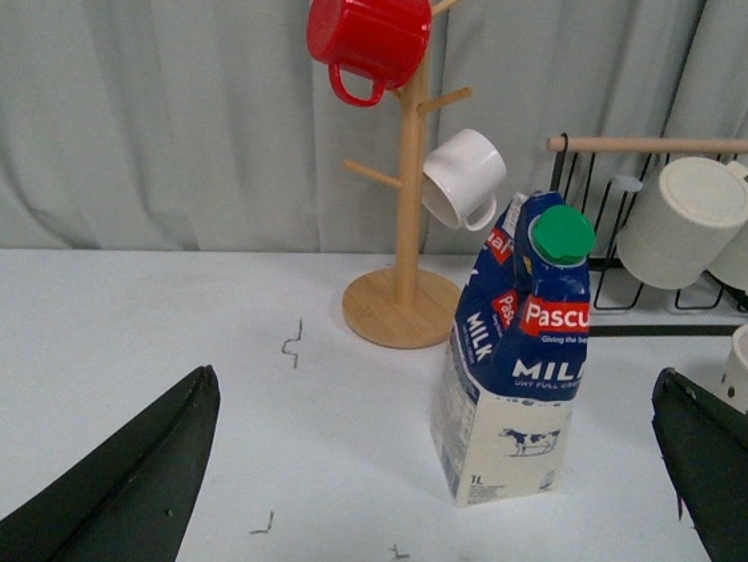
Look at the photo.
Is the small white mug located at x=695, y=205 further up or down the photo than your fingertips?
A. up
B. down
A. up
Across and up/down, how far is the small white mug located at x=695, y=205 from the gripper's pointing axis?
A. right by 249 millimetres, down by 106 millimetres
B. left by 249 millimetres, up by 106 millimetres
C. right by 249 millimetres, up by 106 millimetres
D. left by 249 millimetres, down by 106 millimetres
A. right by 249 millimetres, down by 106 millimetres
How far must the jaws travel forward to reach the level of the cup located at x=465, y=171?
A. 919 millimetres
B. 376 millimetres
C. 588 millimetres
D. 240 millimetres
B. 376 millimetres
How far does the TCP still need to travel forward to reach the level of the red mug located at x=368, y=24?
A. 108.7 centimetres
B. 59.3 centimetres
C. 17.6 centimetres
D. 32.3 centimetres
D. 32.3 centimetres
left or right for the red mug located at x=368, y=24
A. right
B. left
B. left
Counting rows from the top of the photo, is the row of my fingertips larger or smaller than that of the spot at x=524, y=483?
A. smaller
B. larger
A. smaller
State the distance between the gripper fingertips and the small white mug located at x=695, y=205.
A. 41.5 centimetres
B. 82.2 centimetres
A. 41.5 centimetres
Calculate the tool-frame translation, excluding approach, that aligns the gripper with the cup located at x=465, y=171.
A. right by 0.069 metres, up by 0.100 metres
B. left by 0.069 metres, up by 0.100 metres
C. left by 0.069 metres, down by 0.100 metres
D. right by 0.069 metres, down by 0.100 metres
D. right by 0.069 metres, down by 0.100 metres
